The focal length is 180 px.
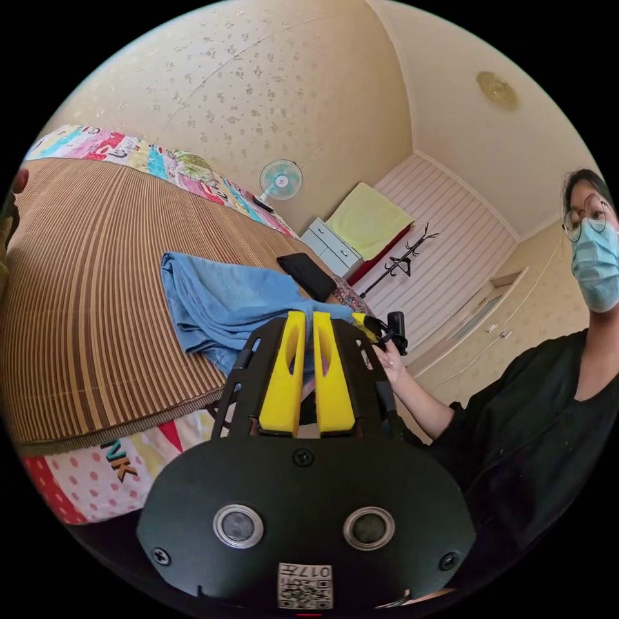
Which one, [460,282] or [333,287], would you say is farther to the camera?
[460,282]

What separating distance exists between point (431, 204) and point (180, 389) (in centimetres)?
324.2

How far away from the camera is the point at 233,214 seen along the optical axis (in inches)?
31.68

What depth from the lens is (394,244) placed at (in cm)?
224.2

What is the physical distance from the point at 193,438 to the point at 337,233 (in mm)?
2567

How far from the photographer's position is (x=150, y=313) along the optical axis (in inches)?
8.27

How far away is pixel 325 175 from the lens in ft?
5.823

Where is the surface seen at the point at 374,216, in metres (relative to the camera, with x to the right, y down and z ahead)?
(0.844, -1.329, 2.115)

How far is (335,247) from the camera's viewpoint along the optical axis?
7.366ft

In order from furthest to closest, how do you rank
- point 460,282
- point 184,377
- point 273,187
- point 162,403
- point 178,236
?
point 460,282 → point 273,187 → point 178,236 → point 184,377 → point 162,403

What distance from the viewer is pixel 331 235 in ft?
7.380

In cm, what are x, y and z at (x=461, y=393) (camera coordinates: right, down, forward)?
(93.0, 46.9, 82.9)

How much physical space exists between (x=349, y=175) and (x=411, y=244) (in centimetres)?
127.0

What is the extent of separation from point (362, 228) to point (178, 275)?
2407mm

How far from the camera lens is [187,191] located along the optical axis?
606 mm

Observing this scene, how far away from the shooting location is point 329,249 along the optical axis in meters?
2.281

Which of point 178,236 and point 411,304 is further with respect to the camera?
point 411,304

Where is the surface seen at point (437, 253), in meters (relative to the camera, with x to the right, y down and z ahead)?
(1.770, -0.888, 2.096)

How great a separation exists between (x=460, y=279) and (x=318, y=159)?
2.390 metres

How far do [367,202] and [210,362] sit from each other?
2664mm

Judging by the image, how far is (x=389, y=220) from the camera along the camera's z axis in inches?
80.62

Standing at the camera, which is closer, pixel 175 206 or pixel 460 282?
pixel 175 206

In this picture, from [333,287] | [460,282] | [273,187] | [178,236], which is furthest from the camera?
[460,282]
